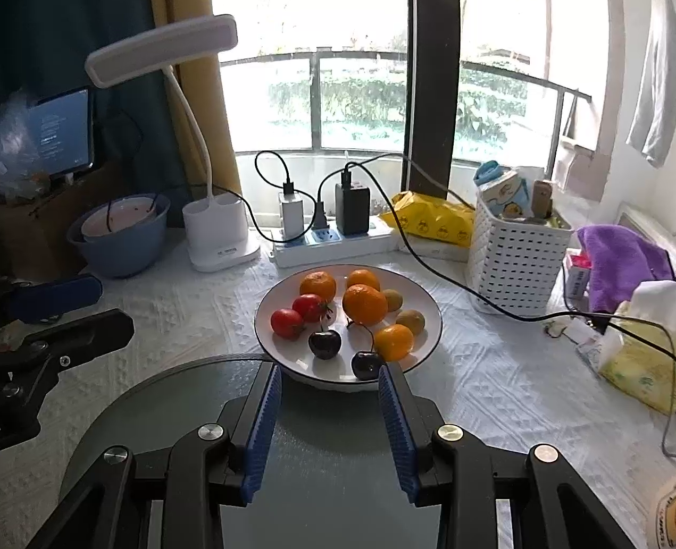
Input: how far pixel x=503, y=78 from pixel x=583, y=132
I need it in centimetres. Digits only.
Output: 62.5
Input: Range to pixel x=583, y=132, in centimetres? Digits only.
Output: 152.0
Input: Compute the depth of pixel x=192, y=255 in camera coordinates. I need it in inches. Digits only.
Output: 17.0
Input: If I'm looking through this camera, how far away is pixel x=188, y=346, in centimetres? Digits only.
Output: 30.5
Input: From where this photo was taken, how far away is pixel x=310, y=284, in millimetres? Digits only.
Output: 340
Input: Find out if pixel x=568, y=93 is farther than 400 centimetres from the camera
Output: no
